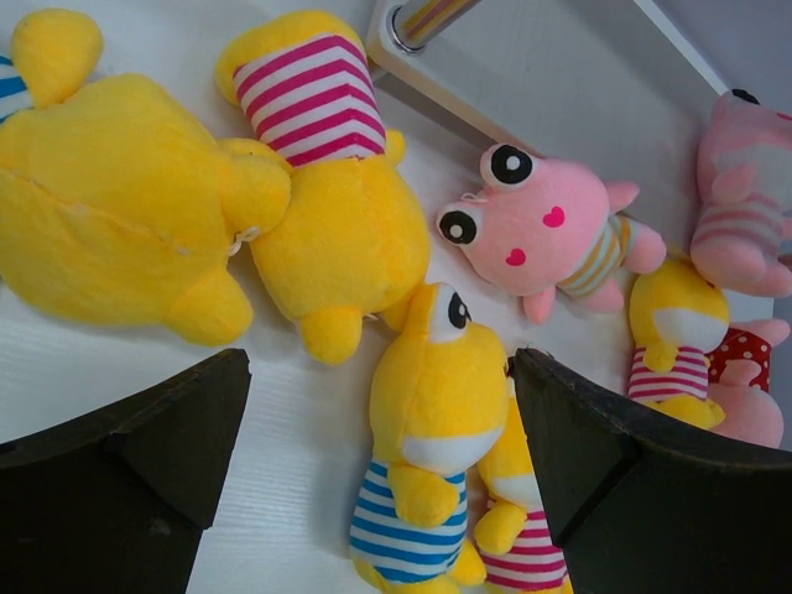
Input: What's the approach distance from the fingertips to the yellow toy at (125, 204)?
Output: Roughly 7.0 cm
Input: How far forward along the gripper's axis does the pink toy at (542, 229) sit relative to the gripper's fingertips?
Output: Roughly 17.1 cm
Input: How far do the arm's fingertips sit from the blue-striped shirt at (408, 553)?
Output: Roughly 18.6 cm
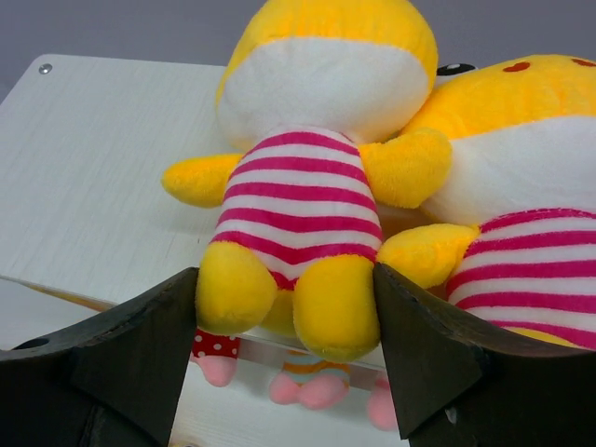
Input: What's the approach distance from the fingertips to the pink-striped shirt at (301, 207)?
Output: Roughly 2.1 cm
